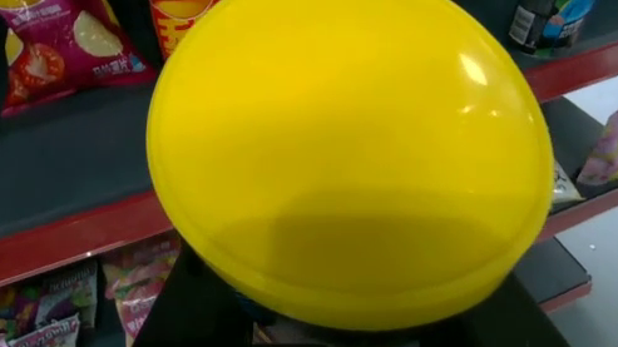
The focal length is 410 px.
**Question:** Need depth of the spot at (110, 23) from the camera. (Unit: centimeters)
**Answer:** approx. 46.1 cm

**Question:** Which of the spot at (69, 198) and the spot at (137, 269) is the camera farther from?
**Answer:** the spot at (137, 269)

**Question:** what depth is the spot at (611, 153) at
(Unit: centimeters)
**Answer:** approx. 78.9 cm

